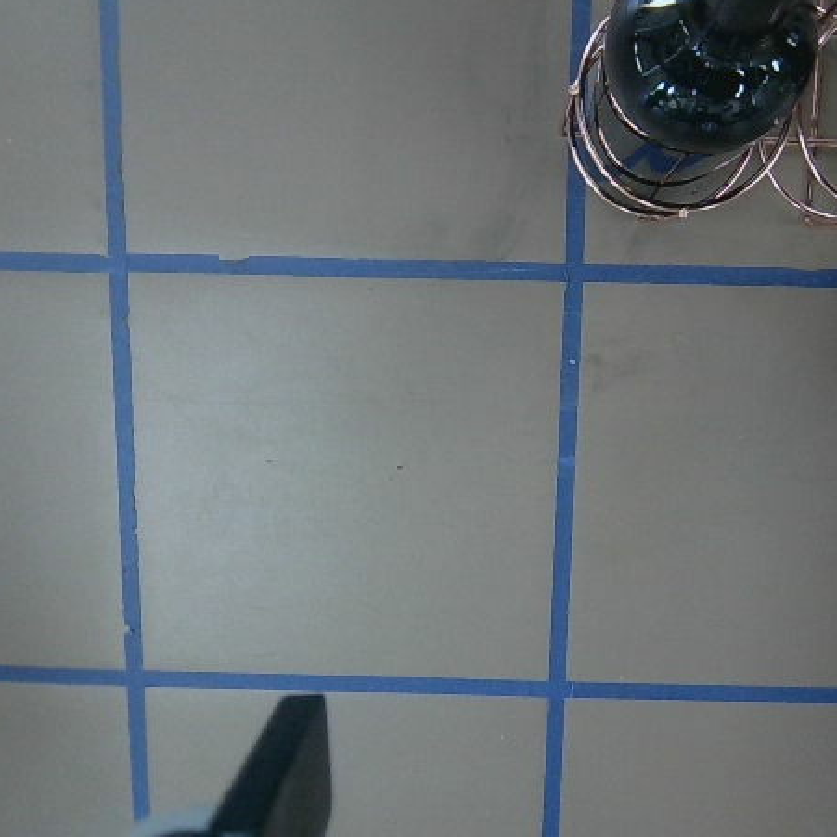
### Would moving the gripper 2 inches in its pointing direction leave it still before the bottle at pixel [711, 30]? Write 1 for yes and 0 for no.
1

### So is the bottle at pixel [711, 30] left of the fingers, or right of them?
right

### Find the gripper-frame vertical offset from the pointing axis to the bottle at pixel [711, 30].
6.2 inches up

